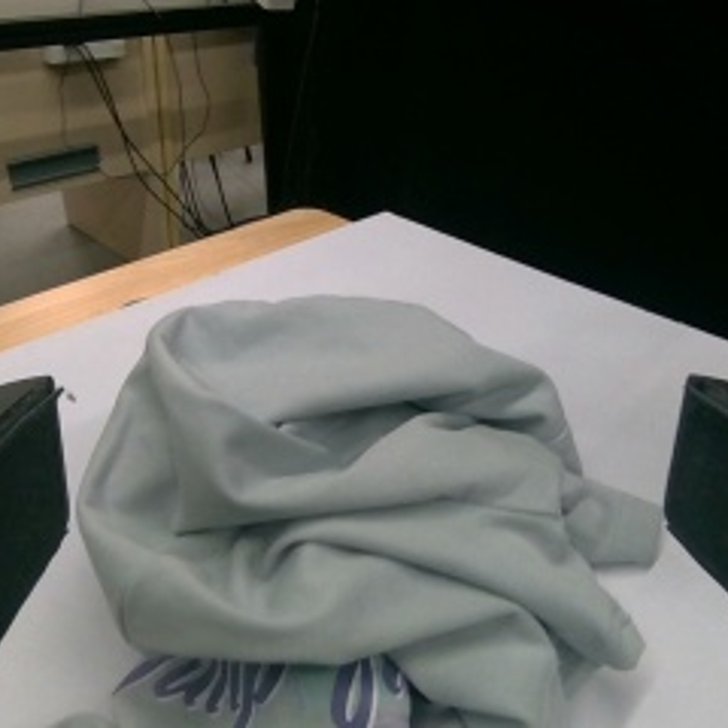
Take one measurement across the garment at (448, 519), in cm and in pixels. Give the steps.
Physical size ≈ 23.2 cm
Endpoints: (102, 436), (636, 564)
Size in the image = √((636 − 102)² + (564 − 436)²) = 549 px
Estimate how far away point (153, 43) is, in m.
1.471
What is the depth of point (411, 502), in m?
0.212
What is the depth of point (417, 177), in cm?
109.3
